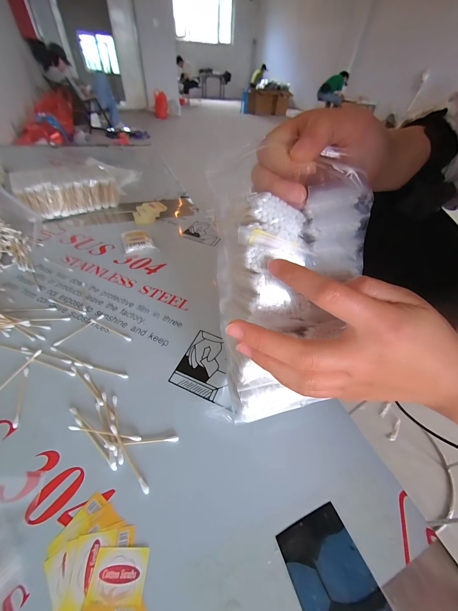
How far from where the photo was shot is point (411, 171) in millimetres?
232

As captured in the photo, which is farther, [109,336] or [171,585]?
[109,336]

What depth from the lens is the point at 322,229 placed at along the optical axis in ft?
0.608

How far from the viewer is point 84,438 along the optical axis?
0.235 metres

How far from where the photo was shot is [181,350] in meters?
0.318

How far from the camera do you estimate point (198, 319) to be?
35.9 centimetres

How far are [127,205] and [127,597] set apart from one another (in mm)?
724

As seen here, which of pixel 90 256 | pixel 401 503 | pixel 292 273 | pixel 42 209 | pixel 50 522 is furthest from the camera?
pixel 42 209

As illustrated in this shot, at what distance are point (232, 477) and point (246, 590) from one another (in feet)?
0.228

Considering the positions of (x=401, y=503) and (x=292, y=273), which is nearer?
(x=292, y=273)

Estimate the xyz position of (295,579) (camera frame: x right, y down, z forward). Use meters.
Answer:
(0.052, 0.214, 0.180)

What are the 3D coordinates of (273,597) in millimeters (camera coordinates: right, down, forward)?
(33, 218, 172)

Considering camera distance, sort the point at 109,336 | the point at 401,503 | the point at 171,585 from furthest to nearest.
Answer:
1. the point at 109,336
2. the point at 401,503
3. the point at 171,585

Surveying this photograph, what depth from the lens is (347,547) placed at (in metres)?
0.194

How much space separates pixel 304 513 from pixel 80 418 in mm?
238

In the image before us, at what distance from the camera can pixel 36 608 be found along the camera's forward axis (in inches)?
6.32

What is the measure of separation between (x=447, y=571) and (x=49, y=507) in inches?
13.17

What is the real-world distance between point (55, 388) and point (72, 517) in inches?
5.11

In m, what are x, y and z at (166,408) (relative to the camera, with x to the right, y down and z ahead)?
(-0.071, 0.117, 0.263)

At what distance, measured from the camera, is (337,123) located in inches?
6.10

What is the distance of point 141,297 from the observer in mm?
385

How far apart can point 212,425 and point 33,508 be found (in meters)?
0.164
